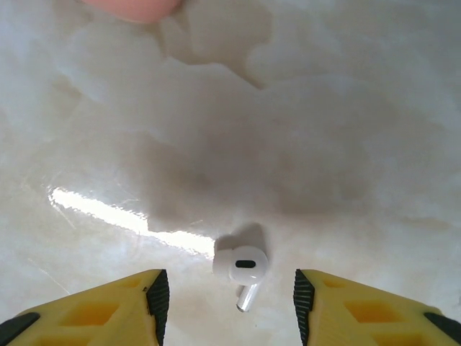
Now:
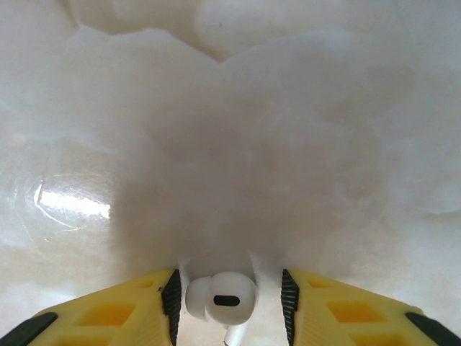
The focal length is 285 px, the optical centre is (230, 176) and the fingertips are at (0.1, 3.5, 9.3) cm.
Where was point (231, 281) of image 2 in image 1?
[249, 252]
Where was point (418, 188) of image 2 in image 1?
[397, 196]
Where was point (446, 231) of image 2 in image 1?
[418, 232]
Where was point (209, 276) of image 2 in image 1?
[231, 248]
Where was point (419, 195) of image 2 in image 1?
[398, 202]
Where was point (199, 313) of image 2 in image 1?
[223, 276]
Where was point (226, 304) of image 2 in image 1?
[245, 266]
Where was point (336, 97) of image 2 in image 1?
[339, 122]
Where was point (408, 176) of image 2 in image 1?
[390, 187]
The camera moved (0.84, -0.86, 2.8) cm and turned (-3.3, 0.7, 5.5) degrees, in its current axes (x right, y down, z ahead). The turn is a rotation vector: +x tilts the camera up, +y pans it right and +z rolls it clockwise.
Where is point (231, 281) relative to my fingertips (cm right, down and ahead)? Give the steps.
Same point in image 1: (249, 252)
Lens distortion: small
With the camera's turn undone = (249, 252) rotated by (3.3, -0.7, -5.5) degrees = (252, 233)
Shift in y = 233 - 281 = -48 px
Pixels from centre = 233 - 176 = 57 px
Depth = (focal length * move down - pixels from centre * move ahead) / shift = (285 * (-0.86) - 57 * 2.8) / (-48) = (-245.1 - 159.6) / (-48) = -404.7 / (-48) = 8.4 cm
Right of the camera = (x - centre x) * depth / focal length = (231 - 230) * 8.4 / 285 = 0.0 cm
Down from the camera = (y - centre y) * depth / focal length = (281 - 176) * 8.4 / 285 = 3.1 cm
Offset = (right, down, depth) - fingertips = (0.0, 3.1, 8.4) - (0.1, 3.5, 9.3) = (-0.1, -0.4, -0.9) cm
Between the fingers? yes
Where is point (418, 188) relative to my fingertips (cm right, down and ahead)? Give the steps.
Same point in image 1: (397, 196)
Lens distortion: small
With the camera's turn undone = (397, 196) rotated by (3.3, -0.7, -5.5) degrees = (393, 164)
Shift in x = 393 - 418 = -25 px
Pixels from centre = 393 - 230 = 163 px
Depth = (focal length * move right - pixels from centre * move ahead) / shift = (285 * 0.84 - 163 * 2.8) / (-25) = (239.4 - 456.4) / (-25) = -217 / (-25) = 8.7 cm
Right of the camera = (x - centre x) * depth / focal length = (418 - 230) * 8.7 / 285 = 5.7 cm
Down from the camera = (y - centre y) * depth / focal length = (188 - 176) * 8.7 / 285 = 0.4 cm
Offset = (right, down, depth) - fingertips = (5.7, 0.4, 8.7) - (0.1, 3.5, 9.3) = (5.6, -3.1, -0.6) cm
Between the fingers? no
